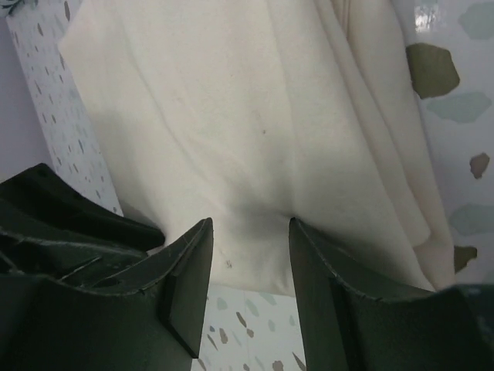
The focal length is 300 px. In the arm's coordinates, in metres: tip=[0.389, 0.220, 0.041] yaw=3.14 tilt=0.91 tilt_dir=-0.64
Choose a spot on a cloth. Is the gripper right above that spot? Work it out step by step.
Cloth: at (251, 115)
Spot straight below the gripper: (266, 219)
Error right in the image ≈ -0.007 m
Error up in the image ≈ 0.052 m
Image right, in the arm's axes = (cos(yaw), sin(yaw)) = (cos(3.14), sin(3.14)) = (-1.000, 0.002)
Image up, in the arm's axes = (-sin(yaw), cos(yaw)) = (-0.002, -1.000)
Move = error right × image right + error up × image up = -0.007 × (-1.000, 0.002) + 0.052 × (-0.002, -1.000) = (0.007, -0.052) m
New position = tip + move = (0.389, 0.220) + (0.007, -0.052) = (0.396, 0.168) m
Length of the move = √(0.007² + (-0.052)²) = 0.052 m
Lined up (within 0.02 m)? 0.052 ≥ 0.02, so no
